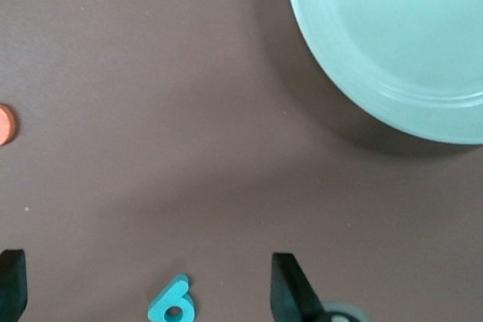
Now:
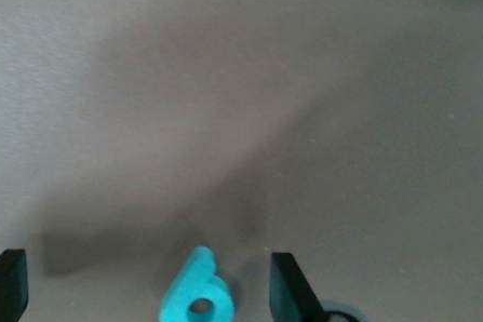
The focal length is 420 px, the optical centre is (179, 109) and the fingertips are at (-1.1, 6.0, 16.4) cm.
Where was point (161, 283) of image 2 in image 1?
[152, 293]
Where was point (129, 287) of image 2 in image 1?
[131, 291]
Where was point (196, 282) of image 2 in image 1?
[174, 295]
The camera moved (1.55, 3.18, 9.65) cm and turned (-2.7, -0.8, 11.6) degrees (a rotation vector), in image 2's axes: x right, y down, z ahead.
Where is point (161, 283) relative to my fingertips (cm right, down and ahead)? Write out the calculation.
In image 1: (152, 293)
Lens distortion: small
Corrected for the turn = (152, 293) rotated by (2.7, 0.8, -11.6) degrees = (193, 271)
Disparity in x = 193 − 161 = 32 px
Pixels from centre = 193 − 179 = 14 px
Depth = (focal length × move right − pixels from centre × move ahead) / disparity = (420 × 1.55 − 14 × 9.65) / 32 = (651 − 135.1) / 32 = 515.9 / 32 = 16.1 cm
Right of the camera = (x − centre x) × depth / focal length = (161 − 179) × 16.1 / 420 = -0.7 cm
Down from the camera = (y − centre y) × depth / focal length = (283 − 109) × 16.1 / 420 = 6.7 cm
Offset = (right, down, depth) − fingertips = (-0.7, 6.7, 16.1) − (-1.1, 6.0, 16.4) = (0.4, 0.7, -0.3) cm
Would the fingertips close on that exact spot? yes
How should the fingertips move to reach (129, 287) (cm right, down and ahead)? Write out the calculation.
In image 1: (131, 291)
Lens distortion: small
Corrected for the turn = (131, 291) rotated by (2.7, 0.8, -11.6) degrees = (173, 273)
Disparity in x = 173 − 129 = 44 px
Pixels from centre = 173 − 179 = -6 px
Depth = (focal length × move right − pixels from centre × move ahead) / disparity = (420 × 1.55 − (-6) × 9.65) / 44 = (651 − (-57.9)) / 44 = 708.9 / 44 = 16.1 cm
Right of the camera = (x − centre x) × depth / focal length = (129 − 179) × 16.1 / 420 = -1.9 cm
Down from the camera = (y − centre y) × depth / focal length = (287 − 109) × 16.1 / 420 = 6.8 cm
Offset = (right, down, depth) − fingertips = (-1.9, 6.8, 16.1) − (-1.1, 6.0, 16.4) = (-0.8, 0.8, -0.3) cm
Would the fingertips close on that exact spot? yes
